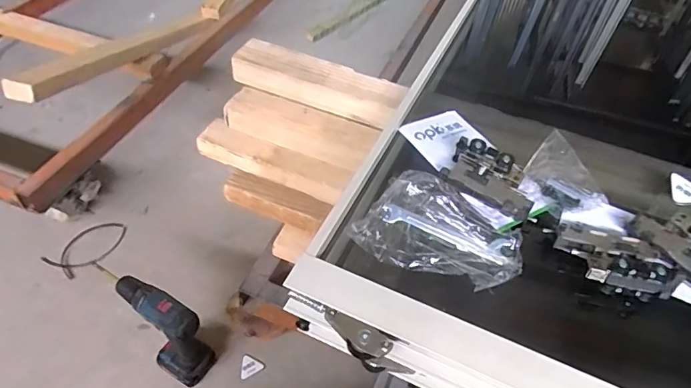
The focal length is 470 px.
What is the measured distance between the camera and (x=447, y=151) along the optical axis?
1.625 ft

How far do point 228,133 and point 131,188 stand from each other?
1.831ft

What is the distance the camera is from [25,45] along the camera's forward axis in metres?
1.425

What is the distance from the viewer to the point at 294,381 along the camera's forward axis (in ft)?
2.904

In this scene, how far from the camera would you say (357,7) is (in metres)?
1.860

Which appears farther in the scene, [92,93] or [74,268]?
[92,93]

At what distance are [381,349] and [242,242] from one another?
83.4 centimetres

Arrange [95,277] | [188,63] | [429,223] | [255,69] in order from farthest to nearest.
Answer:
1. [188,63]
2. [95,277]
3. [255,69]
4. [429,223]

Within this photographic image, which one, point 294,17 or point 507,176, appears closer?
point 507,176

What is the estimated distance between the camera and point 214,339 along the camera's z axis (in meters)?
0.949

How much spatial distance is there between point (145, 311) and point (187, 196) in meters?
0.465

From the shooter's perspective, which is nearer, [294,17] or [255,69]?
[255,69]

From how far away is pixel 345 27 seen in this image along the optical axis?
1837mm

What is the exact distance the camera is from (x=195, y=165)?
1.196 metres

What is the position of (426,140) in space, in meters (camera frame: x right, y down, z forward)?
(0.086, -0.057, 0.501)

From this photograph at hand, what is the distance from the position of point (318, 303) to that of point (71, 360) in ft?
2.570

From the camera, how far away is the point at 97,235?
3.558 ft

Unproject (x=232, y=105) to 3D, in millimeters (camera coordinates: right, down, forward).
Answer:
(-159, -125, 666)

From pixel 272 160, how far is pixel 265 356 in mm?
419

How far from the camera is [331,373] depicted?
87.7 centimetres

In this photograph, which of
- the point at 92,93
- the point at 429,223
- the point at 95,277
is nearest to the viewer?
the point at 429,223

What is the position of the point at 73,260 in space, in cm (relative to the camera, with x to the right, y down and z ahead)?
(-59.5, 14.5, 103.6)

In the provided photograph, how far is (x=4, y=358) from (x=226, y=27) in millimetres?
1027
